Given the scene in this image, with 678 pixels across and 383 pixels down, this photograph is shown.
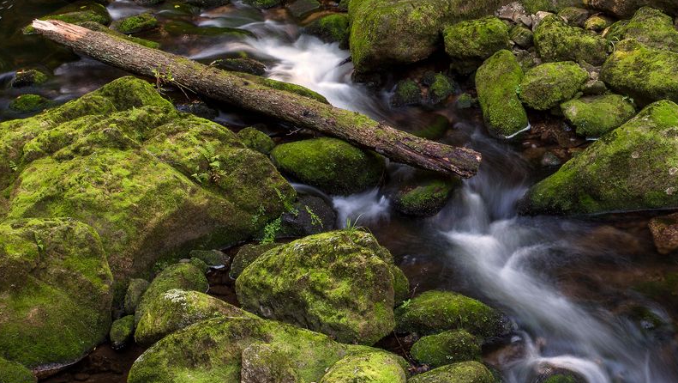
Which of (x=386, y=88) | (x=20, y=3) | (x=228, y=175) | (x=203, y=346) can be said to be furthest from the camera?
(x=20, y=3)

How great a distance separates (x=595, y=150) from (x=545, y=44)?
294cm

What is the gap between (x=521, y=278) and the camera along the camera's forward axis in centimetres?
815

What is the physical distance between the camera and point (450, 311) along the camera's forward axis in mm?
6939

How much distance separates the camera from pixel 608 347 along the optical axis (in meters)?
7.03

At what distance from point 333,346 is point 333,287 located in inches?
26.0

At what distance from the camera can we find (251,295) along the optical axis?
700 centimetres

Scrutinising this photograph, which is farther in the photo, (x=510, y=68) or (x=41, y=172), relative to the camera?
(x=510, y=68)

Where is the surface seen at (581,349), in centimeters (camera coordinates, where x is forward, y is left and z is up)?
(704, -268, -175)

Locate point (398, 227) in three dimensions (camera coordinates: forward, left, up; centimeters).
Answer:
(891, -83, -50)

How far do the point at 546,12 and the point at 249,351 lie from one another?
9.05 meters

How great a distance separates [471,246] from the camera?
28.7 feet

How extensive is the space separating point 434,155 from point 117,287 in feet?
14.7

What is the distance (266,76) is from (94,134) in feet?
15.9

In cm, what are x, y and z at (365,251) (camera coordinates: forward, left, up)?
(684, -29, -64)

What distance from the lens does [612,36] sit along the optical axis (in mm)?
10879

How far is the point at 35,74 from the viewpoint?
39.5ft

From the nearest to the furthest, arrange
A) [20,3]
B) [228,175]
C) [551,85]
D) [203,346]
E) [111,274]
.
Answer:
[203,346] < [111,274] < [228,175] < [551,85] < [20,3]

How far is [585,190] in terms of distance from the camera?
8621 mm

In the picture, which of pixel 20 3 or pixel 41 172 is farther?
pixel 20 3

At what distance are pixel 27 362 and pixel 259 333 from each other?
254 cm

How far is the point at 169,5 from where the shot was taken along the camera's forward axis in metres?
15.1
